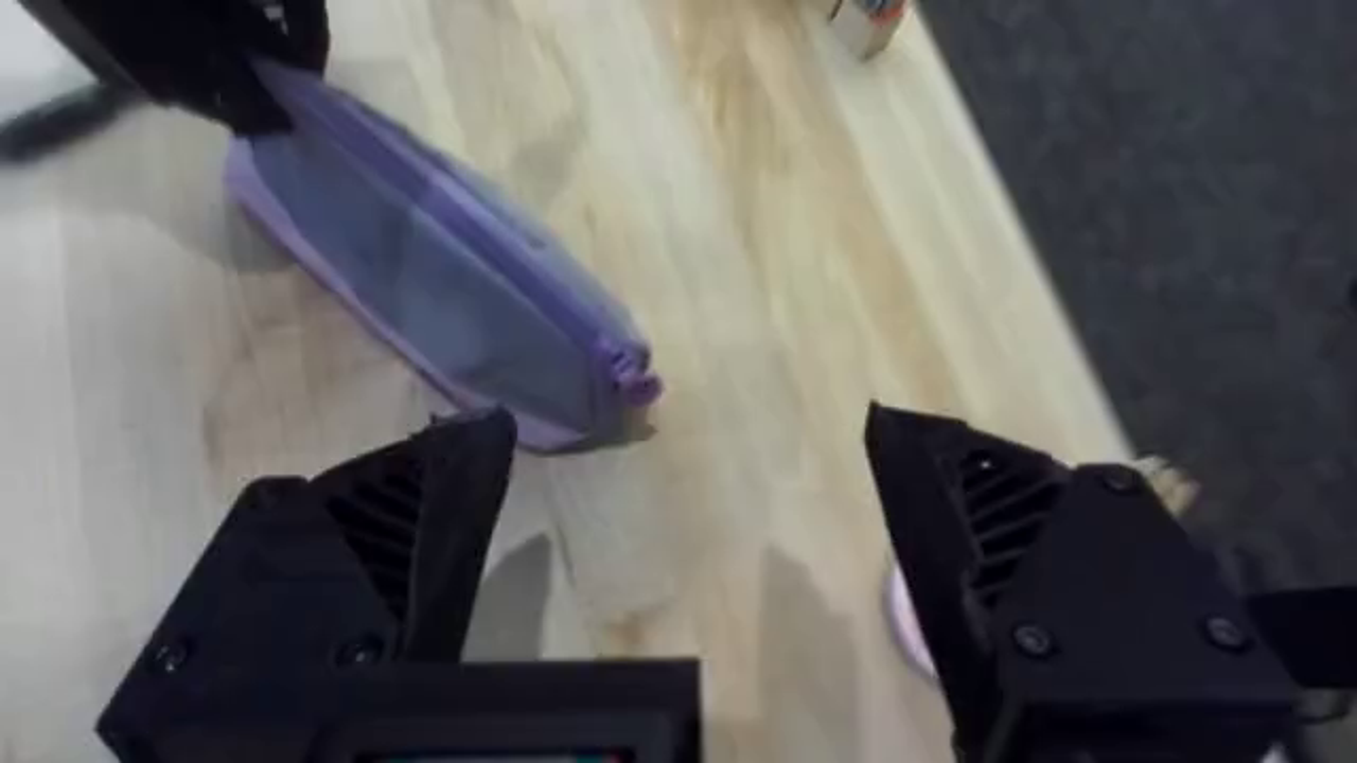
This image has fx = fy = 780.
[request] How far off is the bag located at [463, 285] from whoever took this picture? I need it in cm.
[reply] 29.6 cm.
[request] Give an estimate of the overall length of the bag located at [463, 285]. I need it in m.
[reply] 0.189 m.
